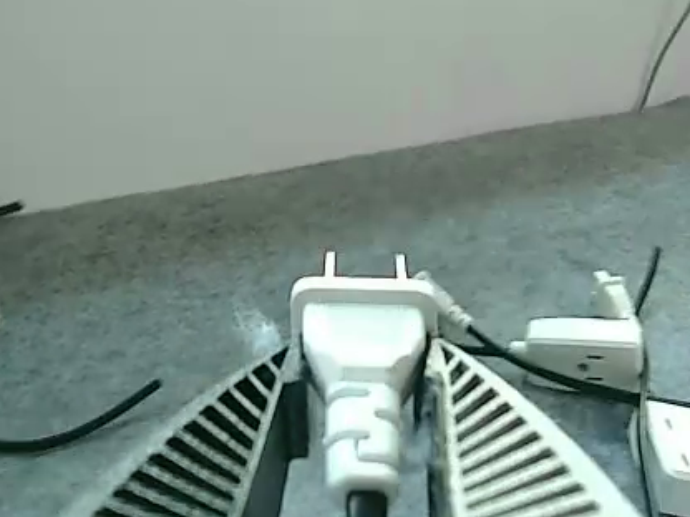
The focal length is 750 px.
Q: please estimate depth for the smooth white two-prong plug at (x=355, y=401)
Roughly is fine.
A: Looks like 12 cm.
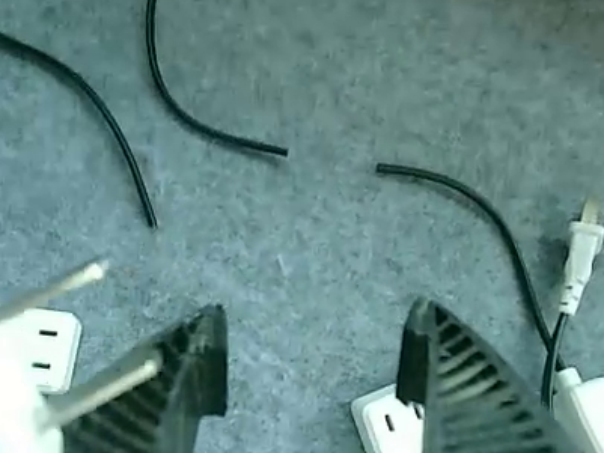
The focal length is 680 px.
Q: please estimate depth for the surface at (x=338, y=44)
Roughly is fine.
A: Looks like 33 cm.
